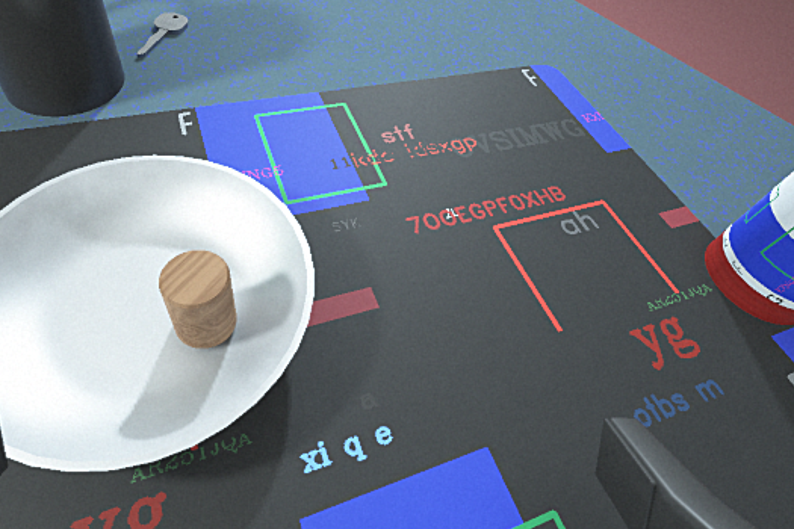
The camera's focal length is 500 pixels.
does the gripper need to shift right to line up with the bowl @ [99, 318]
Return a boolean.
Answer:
False
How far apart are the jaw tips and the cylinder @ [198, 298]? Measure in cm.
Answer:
11.0 centimetres.
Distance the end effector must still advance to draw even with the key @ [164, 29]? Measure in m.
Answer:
0.303 metres.
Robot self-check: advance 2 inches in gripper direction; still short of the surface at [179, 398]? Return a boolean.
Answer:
True
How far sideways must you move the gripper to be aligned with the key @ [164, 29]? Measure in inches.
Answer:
Left 5.1 inches.
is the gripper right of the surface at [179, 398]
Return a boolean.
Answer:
True
